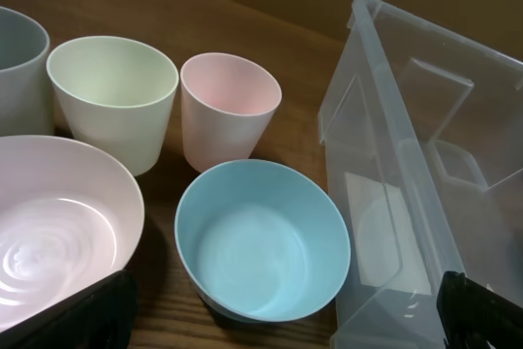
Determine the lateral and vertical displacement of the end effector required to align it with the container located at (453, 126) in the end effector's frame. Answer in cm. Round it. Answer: Right 22 centimetres, then down 6 centimetres.
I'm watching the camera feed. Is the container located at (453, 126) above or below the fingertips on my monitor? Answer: Above.
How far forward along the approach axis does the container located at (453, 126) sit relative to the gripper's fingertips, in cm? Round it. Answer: 34 centimetres.
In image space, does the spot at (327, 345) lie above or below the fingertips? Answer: Below.
